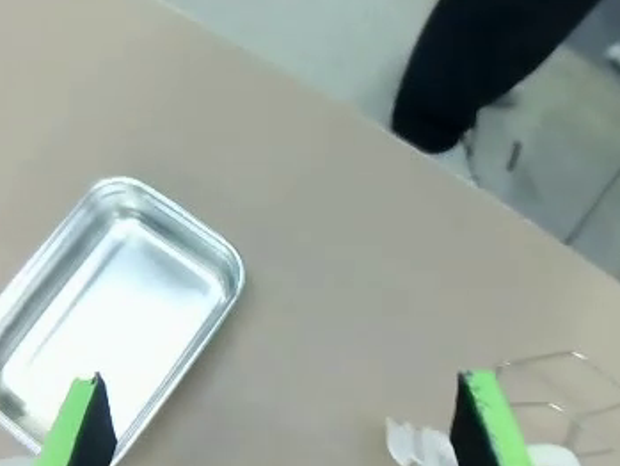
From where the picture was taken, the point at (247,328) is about 458 millimeters away.
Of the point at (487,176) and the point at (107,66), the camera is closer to the point at (107,66).
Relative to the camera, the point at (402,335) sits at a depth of 473 millimeters.
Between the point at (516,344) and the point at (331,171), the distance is 200 millimeters.
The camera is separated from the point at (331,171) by 506 millimeters.
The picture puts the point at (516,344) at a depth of 484 millimeters.
